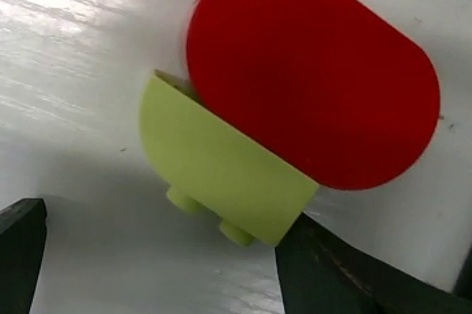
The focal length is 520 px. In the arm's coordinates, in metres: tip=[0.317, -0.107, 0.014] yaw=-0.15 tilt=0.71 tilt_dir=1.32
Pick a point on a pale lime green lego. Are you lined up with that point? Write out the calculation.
Pale lime green lego: pixel (217, 170)
Spot straight below the gripper: (155, 212)
Error right in the image ≈ 0.014 m
Error up in the image ≈ 0.018 m
Image right, in the arm's axes = (cos(yaw), sin(yaw)) = (cos(-0.15), sin(-0.15)) = (0.989, -0.149)
Image up, in the arm's axes = (-sin(yaw), cos(yaw)) = (0.149, 0.989)
Move = error right × image right + error up × image up = 0.014 × (0.989, -0.149) + 0.018 × (0.149, 0.989) = (0.017, 0.016) m
New position = tip + move = (0.317, -0.107) + (0.017, 0.016) = (0.334, -0.091) m
Distance to move = √(0.017² + 0.016²) = 0.023 m
Lined up (within 0.02 m)? 0.023 ≥ 0.02, so no
